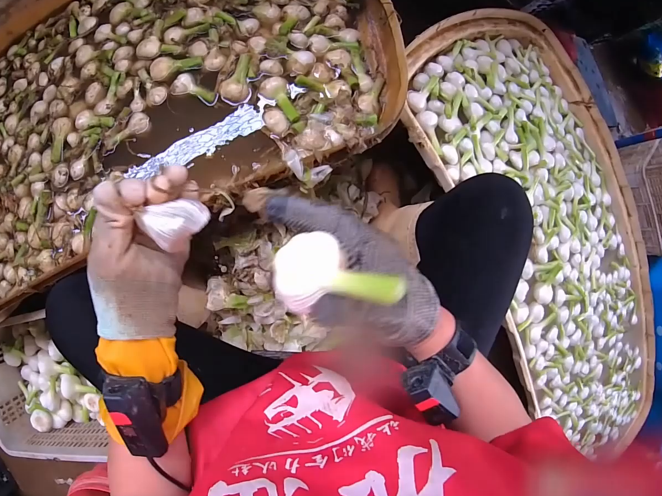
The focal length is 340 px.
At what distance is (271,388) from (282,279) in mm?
143

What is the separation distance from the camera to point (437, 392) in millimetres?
247

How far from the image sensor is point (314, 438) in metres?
0.238

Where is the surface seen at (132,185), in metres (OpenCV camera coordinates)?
(-0.143, -0.048, 0.217)

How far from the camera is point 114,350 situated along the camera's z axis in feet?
0.705

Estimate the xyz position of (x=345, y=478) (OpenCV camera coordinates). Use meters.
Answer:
(0.015, 0.157, 0.196)

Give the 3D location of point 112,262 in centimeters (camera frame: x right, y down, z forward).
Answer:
(-15.5, 0.9, 20.8)

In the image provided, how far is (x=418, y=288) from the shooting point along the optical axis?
0.253m

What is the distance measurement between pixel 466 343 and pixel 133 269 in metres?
0.280

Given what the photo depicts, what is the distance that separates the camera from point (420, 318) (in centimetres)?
24.9

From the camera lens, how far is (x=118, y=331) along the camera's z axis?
0.703 ft

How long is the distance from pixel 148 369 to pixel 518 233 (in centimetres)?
44.4

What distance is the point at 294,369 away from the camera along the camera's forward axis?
32.0cm

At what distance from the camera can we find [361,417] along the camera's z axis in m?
0.246

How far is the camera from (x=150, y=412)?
7.96 inches

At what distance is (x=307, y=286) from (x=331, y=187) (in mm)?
558
